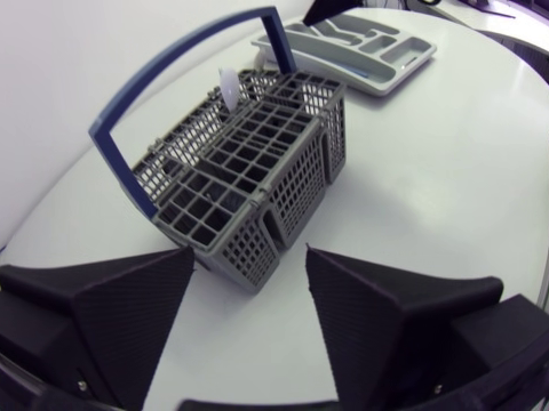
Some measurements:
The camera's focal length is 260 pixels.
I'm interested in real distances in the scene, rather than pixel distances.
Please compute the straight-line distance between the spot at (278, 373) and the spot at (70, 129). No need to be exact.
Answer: I'd say 67 centimetres.
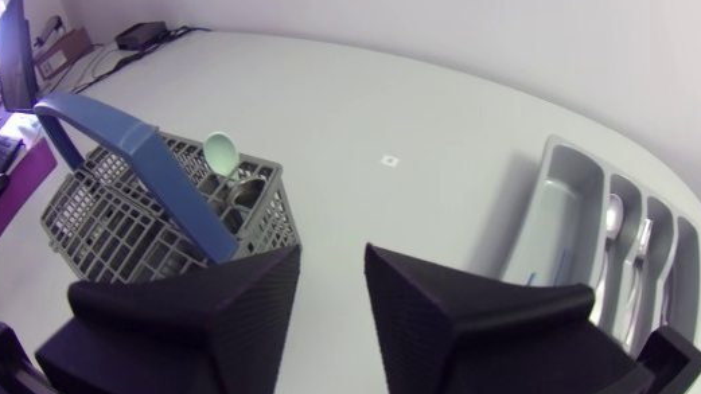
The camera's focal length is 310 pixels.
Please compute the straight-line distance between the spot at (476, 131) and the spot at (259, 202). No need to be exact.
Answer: I'd say 32 centimetres.
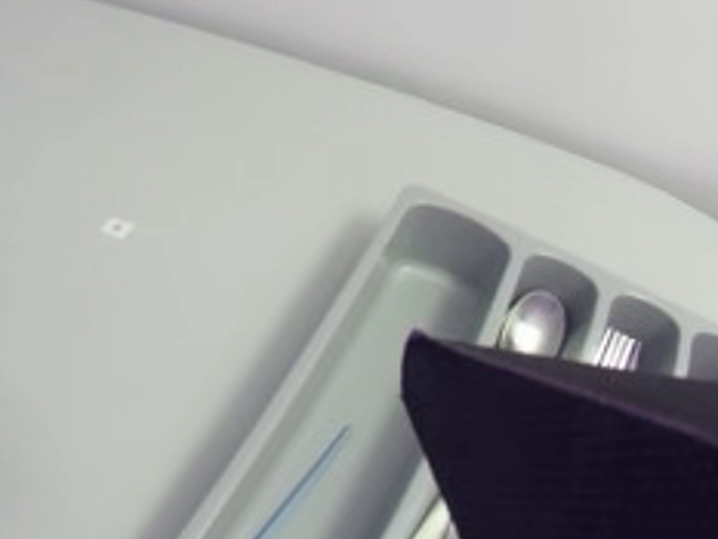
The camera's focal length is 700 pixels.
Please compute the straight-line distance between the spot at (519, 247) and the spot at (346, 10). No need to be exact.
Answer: I'd say 29 centimetres.
